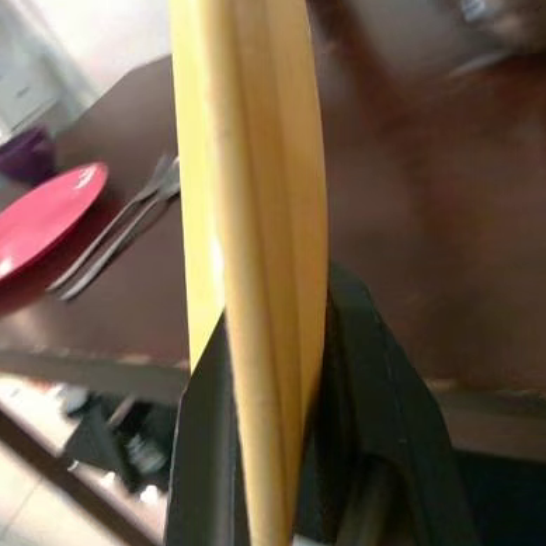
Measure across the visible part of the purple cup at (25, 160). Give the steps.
True size ≈ 7.6 cm
Opposite edges: (3, 174), (52, 145)
Size in pixels = √((52 − 3)² + (174 − 145)²) = 57 px
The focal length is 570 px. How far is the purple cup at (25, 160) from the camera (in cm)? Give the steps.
Depth = focal length × true size / size in pixels = 570 × 7.6 / 57 = 76.0 cm
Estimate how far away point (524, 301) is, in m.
0.216
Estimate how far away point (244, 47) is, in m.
0.061
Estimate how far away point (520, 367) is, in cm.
19.6
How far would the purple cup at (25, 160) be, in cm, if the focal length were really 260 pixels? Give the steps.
Depth = focal length × true size / size in pixels = 260 × 7.6 / 57 = 34.7 cm
